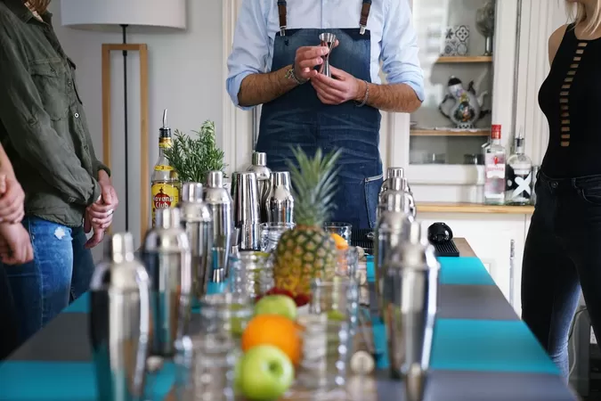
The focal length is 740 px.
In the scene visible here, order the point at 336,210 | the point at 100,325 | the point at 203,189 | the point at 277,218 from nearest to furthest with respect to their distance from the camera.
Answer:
the point at 100,325, the point at 203,189, the point at 277,218, the point at 336,210

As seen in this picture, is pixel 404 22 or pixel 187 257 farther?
pixel 404 22

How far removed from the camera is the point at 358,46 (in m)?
2.41

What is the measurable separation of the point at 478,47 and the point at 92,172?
1750mm

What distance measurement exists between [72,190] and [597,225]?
4.29 ft

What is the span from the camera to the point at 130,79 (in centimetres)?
319

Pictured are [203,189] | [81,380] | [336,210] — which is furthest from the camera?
[336,210]

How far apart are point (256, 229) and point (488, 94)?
1733 millimetres

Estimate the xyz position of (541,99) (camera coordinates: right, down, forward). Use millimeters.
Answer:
(657, -275, 2004)

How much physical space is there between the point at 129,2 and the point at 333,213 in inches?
47.0

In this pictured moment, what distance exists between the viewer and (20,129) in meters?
1.76

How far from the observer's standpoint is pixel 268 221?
181cm

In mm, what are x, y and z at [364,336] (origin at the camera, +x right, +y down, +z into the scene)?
(91, 193, 1043)

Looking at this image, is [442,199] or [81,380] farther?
[442,199]

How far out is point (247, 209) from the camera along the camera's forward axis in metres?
1.70

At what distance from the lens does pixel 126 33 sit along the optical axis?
3166mm

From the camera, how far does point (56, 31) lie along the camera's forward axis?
318cm

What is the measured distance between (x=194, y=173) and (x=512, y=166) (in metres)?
1.64

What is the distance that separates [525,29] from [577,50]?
112 cm

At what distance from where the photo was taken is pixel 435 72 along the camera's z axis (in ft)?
10.2

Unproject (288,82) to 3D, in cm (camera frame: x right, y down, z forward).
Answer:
(-4, -37, 229)

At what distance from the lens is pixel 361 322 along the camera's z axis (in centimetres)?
111

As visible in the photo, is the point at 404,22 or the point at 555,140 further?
the point at 404,22
